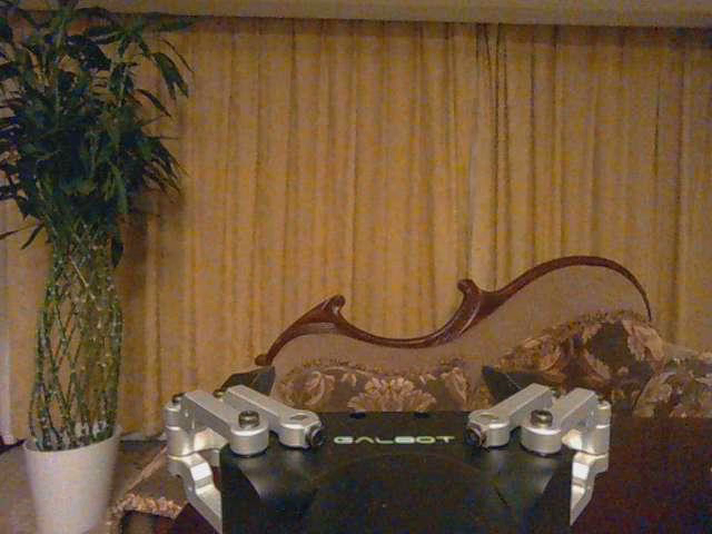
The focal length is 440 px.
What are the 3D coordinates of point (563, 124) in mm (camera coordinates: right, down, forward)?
(1140, -822, 2413)

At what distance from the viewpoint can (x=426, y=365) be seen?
1.723m

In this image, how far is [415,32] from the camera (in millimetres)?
2378

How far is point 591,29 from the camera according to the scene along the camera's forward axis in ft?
7.921

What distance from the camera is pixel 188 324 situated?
2386 mm

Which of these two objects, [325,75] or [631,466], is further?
[325,75]

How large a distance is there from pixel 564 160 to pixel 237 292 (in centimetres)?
194.7

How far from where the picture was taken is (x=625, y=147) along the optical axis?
2.424 meters

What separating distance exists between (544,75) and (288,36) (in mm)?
1421

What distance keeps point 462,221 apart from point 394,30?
1107 millimetres

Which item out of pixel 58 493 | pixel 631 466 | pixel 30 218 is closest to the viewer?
pixel 631 466

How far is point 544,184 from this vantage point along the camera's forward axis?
2.413m

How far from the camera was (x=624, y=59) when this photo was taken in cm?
242.1

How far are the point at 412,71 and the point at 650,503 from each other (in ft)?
7.695

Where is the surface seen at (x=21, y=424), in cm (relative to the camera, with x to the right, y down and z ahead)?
(-179.6, 81.4, 232.2)

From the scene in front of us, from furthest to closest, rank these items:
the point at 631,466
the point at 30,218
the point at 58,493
the point at 30,218 → the point at 58,493 → the point at 631,466

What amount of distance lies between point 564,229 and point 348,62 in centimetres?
150.2

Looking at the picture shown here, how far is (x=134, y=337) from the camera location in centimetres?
236.8

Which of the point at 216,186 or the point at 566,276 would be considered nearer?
the point at 566,276

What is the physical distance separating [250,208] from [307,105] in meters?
0.639

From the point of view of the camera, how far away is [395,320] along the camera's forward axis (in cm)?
244.2

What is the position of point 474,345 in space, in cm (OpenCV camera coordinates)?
(49.1, 30.8, 184.1)

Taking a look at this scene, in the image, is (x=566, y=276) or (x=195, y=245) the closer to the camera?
(x=566, y=276)
